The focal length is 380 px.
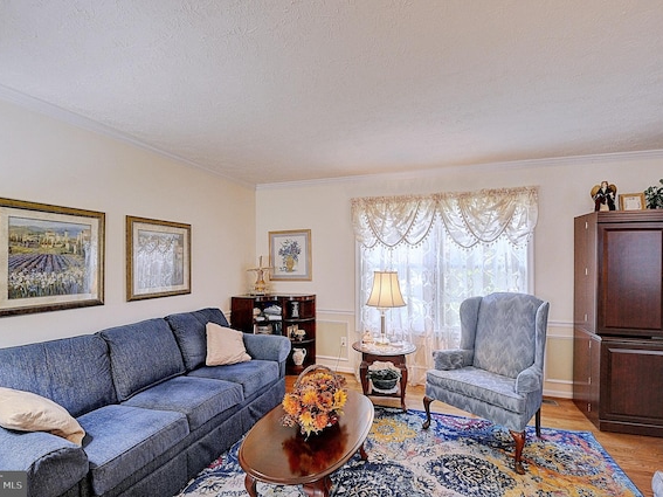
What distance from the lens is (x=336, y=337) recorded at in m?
4.77

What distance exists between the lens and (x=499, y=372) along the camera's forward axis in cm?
319

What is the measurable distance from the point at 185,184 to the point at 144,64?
1.96 m

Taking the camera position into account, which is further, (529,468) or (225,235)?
(225,235)

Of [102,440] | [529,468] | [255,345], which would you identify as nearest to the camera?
[102,440]

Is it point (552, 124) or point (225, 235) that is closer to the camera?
point (552, 124)

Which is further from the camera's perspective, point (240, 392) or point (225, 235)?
point (225, 235)

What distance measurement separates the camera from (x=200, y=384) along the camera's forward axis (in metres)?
2.83

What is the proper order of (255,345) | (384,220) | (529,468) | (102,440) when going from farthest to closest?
(384,220) > (255,345) > (529,468) > (102,440)

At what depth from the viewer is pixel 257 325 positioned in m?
4.52

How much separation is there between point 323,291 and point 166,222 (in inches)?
82.4

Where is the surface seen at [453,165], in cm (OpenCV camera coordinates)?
(133, -91, 419)

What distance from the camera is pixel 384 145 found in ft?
11.3

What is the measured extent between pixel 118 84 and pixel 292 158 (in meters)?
1.84

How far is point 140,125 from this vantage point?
288 centimetres

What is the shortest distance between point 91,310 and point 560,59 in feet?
11.4

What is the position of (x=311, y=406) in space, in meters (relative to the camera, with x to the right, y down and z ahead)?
(-0.11, 0.87, 2.08)

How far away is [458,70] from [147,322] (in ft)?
9.62

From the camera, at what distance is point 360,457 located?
2.64 m

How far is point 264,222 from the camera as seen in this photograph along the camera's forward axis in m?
5.12

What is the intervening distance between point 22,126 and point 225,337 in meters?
2.20

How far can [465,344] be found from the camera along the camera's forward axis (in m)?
3.46

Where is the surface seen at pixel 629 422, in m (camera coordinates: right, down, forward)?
(2.43, 1.42, 3.17)
